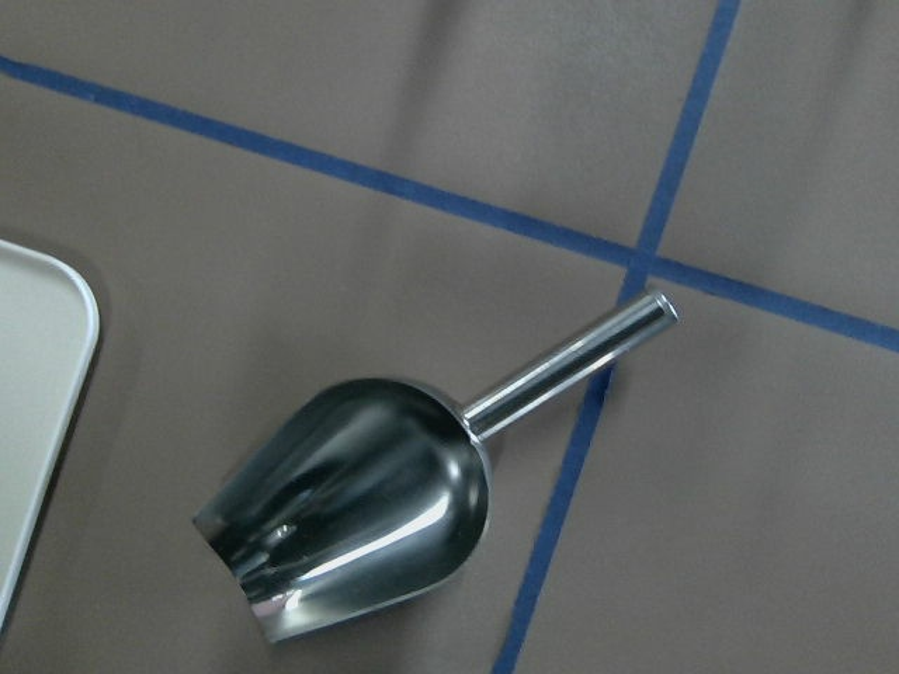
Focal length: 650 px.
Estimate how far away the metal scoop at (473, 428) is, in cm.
29.3
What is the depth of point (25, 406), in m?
0.324
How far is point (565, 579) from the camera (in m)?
0.309
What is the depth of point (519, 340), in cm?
31.2
